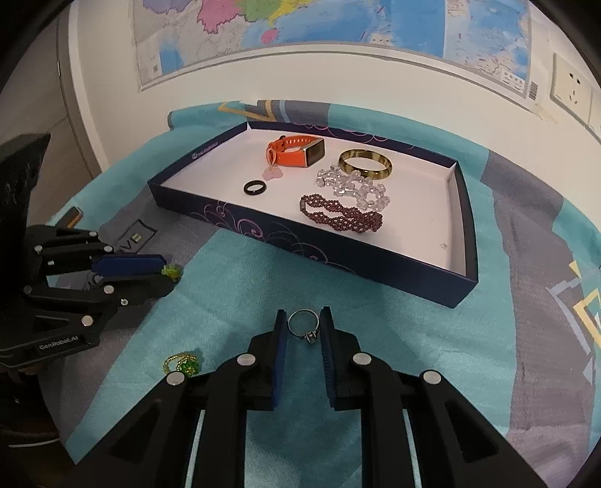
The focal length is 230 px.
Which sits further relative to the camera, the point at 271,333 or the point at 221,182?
the point at 221,182

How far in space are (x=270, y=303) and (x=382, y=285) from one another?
0.07 meters

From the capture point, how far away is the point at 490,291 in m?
0.13

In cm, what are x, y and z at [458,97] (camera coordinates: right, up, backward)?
(21.9, 22.7, -20.4)

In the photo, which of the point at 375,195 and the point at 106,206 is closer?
the point at 375,195

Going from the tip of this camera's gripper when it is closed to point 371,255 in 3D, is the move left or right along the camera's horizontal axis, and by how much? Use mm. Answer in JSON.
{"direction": "right", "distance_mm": 39}

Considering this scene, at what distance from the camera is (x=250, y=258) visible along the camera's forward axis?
16.3 cm

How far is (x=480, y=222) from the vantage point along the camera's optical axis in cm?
18.1

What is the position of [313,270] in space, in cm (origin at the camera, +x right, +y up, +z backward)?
(0.8, -0.7, -15.4)

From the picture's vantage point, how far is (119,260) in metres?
0.12

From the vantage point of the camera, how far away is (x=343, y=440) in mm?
86

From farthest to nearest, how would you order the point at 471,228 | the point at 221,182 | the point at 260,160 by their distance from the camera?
the point at 260,160 → the point at 221,182 → the point at 471,228

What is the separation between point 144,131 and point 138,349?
0.80 meters

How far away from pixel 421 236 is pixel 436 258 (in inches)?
0.94

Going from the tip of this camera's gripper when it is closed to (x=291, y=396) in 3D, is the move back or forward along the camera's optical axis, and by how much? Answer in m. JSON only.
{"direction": "back", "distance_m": 0.027}

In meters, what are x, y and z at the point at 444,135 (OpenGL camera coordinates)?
(0.204, 0.178, -0.248)

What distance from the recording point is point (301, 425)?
0.303 feet

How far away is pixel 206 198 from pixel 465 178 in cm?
30.0

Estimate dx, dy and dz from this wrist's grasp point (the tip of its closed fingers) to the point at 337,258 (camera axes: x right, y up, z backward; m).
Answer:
(0.022, 0.037, -0.016)

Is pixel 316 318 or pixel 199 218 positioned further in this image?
pixel 199 218

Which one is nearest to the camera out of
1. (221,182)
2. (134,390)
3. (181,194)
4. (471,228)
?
(134,390)

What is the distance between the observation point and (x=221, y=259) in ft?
0.54

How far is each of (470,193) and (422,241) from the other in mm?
127

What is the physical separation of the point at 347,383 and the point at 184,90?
63.5 cm

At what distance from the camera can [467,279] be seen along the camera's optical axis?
0.11 metres

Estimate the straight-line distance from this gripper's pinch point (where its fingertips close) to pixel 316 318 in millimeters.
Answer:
8

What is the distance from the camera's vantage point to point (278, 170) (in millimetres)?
225
